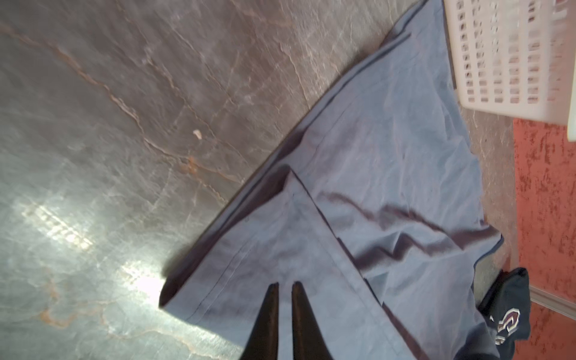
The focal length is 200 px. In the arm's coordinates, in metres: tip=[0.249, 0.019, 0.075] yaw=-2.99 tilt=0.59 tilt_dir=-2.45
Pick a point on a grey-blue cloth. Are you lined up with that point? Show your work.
Grey-blue cloth: pixel (357, 215)
Spot straight below the gripper: (241, 239)
Offset right in the picture ≈ 0.123 m
Offset up in the picture ≈ -0.006 m (as if seen from straight overhead; perspective puts the point's pixel above the landing spot)
Picture right, in the arm's axes = (cos(yaw), sin(yaw)) = (cos(-2.99), sin(-2.99)) = (-0.989, -0.151)
Picture up, in the arm's axes = (-sin(yaw), cos(yaw)) = (0.151, -0.989)
Move = offset right * picture right + offset up * picture up = 0.123 * (-0.989, -0.151) + (-0.006) * (0.151, -0.989) = (-0.123, -0.013) m
Goal = tip + move = (0.249, 0.019) + (-0.123, -0.013) = (0.126, 0.006) m
Distance to move = sqrt((-0.123)^2 + (-0.013)^2) = 0.124 m
Lined up (within 0.02 m)? 0.124 >= 0.02, so no
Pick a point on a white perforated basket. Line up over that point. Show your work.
White perforated basket: pixel (513, 39)
Spot straight below the gripper: (241, 239)
Offset right in the picture ≈ 0.255 m
Offset up in the picture ≈ 0.155 m
Picture right, in the arm's axes = (cos(yaw), sin(yaw)) = (cos(-2.99), sin(-2.99)) = (-0.989, -0.151)
Picture up, in the arm's axes = (-sin(yaw), cos(yaw)) = (0.151, -0.989)
Move = offset right * picture right + offset up * picture up = 0.255 * (-0.989, -0.151) + 0.155 * (0.151, -0.989) = (-0.229, -0.192) m
Goal = tip + move = (0.249, 0.019) + (-0.229, -0.192) = (0.020, -0.173) m
Distance to move = sqrt((-0.229)^2 + (-0.192)^2) = 0.299 m
Lined up already (within 0.02 m)? 0.299 >= 0.02, so no
